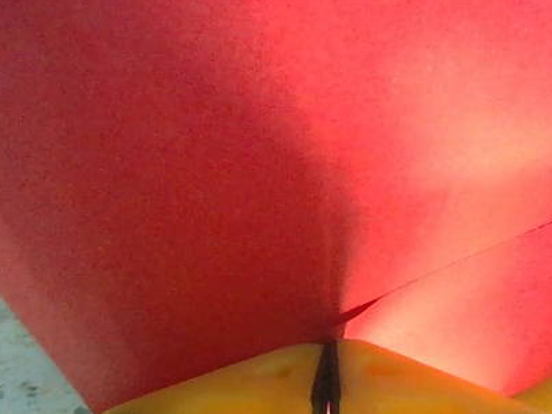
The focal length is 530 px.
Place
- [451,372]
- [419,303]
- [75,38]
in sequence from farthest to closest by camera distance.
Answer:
[451,372], [419,303], [75,38]

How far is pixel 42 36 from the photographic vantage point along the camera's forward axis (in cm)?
4.6

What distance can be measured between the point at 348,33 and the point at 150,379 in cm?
5.3

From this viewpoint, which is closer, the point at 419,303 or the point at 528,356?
the point at 419,303

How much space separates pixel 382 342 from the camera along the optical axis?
99mm

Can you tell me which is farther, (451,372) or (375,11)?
(451,372)

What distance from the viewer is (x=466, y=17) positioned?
65 mm

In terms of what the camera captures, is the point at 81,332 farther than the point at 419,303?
No

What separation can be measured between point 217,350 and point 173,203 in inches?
1.08

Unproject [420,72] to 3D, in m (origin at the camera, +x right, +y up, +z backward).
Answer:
(0.019, 0.017, -0.067)

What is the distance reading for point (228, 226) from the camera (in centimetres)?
6.7

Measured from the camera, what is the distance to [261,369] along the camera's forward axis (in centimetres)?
7.7

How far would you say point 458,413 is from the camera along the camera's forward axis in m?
0.066

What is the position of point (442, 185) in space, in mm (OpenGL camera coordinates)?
(26, 3, -82)

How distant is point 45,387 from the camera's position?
2.75 inches

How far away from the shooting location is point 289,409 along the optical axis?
66 millimetres

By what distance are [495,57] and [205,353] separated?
0.059m

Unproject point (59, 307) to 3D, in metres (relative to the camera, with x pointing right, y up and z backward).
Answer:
(-0.024, -0.011, -0.063)

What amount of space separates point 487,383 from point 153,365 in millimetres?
88

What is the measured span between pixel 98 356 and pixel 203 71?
3.9cm

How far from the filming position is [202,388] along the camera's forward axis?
0.237 ft

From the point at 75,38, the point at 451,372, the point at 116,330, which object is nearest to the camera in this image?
the point at 75,38
